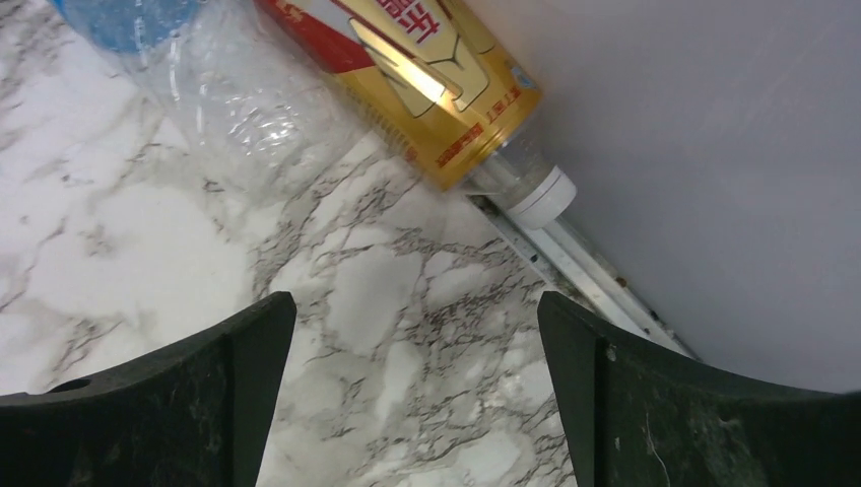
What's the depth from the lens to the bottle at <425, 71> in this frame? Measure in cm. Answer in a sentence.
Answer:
Looking through the camera, the bottle at <425, 71> is about 17.7 centimetres away.
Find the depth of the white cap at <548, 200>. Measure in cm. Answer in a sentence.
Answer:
From where the picture was taken, the white cap at <548, 200> is about 20.1 centimetres away.
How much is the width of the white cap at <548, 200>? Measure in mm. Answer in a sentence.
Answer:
The white cap at <548, 200> has a width of 16 millimetres.
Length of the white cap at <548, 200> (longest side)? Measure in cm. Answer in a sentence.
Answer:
The real-world length of the white cap at <548, 200> comes to approximately 3.0 centimetres.
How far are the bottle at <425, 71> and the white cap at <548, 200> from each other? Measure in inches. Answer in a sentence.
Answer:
A string stretched from the bottle at <425, 71> to the white cap at <548, 200> would measure 3.1 inches.
